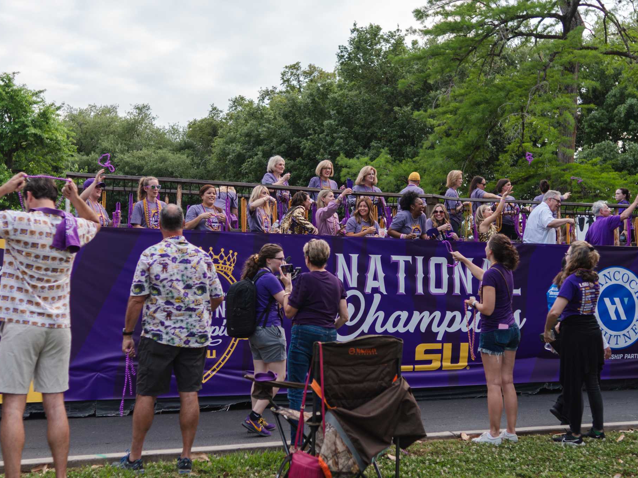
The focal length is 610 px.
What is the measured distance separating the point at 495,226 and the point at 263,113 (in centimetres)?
2918

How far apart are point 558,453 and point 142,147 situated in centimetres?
5133

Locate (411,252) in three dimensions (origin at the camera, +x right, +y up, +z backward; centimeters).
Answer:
(124, -18, -826)

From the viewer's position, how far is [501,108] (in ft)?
59.8

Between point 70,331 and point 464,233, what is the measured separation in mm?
6823

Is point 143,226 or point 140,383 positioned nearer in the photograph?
point 140,383

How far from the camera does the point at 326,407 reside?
410 cm

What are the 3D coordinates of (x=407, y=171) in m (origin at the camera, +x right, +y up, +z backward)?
(3.16, 2.39, -21.82)

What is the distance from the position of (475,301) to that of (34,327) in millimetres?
3821

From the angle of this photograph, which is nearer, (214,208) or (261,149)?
(214,208)

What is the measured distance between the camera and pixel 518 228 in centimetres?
990

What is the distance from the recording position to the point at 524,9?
700 inches

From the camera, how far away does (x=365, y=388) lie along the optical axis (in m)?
4.26

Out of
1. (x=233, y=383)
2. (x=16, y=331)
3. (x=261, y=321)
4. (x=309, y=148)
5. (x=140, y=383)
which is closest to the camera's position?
(x=16, y=331)

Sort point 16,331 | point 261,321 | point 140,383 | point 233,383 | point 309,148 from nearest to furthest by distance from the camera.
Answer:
point 16,331 < point 140,383 < point 261,321 < point 233,383 < point 309,148

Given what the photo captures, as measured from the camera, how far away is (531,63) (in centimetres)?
1797

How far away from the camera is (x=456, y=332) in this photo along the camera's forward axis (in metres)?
8.35

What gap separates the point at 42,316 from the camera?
4.00 metres

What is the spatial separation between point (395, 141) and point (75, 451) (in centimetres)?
2697

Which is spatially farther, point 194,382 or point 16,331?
point 194,382

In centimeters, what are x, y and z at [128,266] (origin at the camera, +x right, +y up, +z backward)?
(-219, -31, -706)

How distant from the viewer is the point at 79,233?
417cm

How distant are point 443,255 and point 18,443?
5.90m
